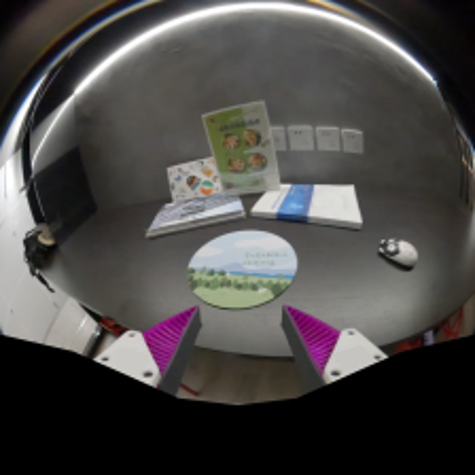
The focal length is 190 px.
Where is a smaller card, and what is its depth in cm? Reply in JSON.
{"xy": [194, 181], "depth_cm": 69.1}
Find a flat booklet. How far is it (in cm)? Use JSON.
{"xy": [196, 215], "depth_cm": 56.3}
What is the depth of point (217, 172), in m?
0.680
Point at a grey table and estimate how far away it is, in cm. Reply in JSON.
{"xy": [128, 255], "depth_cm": 45.9}
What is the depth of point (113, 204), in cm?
90.2
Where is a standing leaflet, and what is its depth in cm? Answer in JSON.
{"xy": [236, 145], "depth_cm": 55.9}
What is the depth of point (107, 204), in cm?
91.3
